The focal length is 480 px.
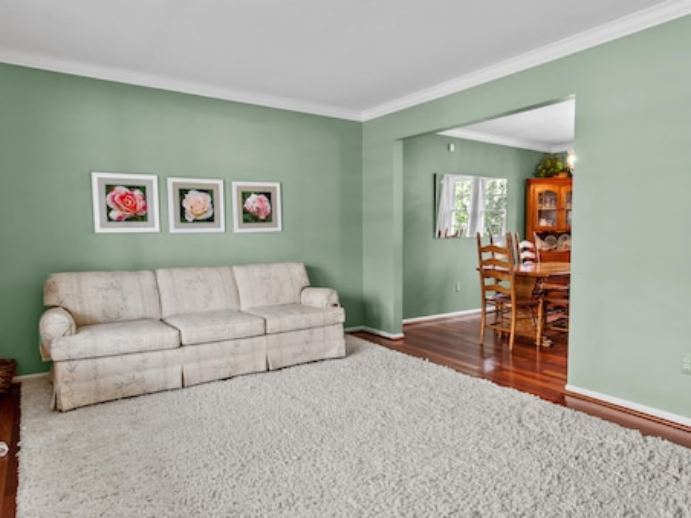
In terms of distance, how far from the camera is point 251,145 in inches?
193

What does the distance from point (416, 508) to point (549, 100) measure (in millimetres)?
3007

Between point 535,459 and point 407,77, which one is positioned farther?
point 407,77

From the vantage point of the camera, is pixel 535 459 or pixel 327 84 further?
pixel 327 84

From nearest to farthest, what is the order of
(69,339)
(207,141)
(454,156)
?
(69,339) < (207,141) < (454,156)

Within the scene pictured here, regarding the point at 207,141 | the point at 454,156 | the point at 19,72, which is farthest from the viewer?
the point at 454,156

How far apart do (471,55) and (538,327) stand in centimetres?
270

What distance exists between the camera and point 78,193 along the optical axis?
13.5 ft

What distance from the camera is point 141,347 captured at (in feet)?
11.4

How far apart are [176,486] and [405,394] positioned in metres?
1.67

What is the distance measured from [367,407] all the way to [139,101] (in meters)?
3.26

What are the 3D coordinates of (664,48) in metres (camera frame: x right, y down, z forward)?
(1.98, -1.31, 2.89)

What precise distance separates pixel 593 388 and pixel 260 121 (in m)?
3.87

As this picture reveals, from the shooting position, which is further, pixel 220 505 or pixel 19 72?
pixel 19 72

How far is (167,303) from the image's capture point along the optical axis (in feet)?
13.7

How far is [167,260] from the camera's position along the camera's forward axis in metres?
4.51

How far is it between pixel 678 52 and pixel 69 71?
4.40 metres

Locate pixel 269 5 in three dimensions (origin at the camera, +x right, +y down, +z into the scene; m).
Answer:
(-0.45, -1.52, 2.93)

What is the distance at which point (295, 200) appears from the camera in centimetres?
522

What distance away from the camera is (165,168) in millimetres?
4463

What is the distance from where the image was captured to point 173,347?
11.8 ft

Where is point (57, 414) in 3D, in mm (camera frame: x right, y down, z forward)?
(-1844, 1002, 3190)

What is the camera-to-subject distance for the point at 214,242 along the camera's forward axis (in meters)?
4.76
